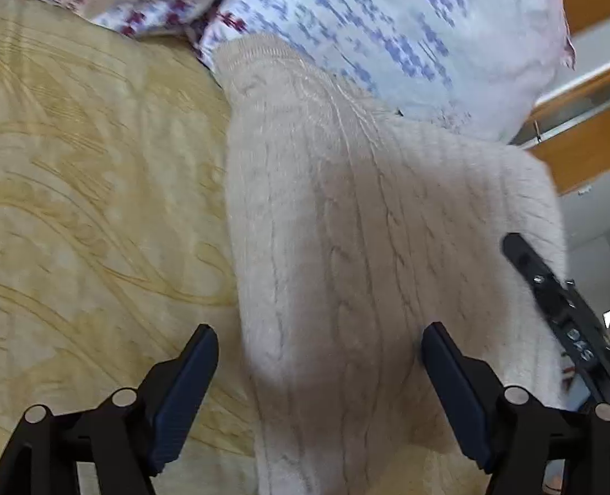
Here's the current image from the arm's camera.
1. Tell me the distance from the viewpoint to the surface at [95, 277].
Along the camera's viewing axis, the surface at [95, 277] is 4.4 inches out.
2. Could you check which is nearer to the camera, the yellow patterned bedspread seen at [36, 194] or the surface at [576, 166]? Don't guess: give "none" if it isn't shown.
Comparing how far the yellow patterned bedspread seen at [36, 194] and the surface at [576, 166] are from the camera, the nearer is the yellow patterned bedspread seen at [36, 194].
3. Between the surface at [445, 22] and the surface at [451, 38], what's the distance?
Measured point to point, the surface at [445, 22] and the surface at [451, 38] are 0.6 inches apart.
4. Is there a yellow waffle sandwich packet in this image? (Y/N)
N
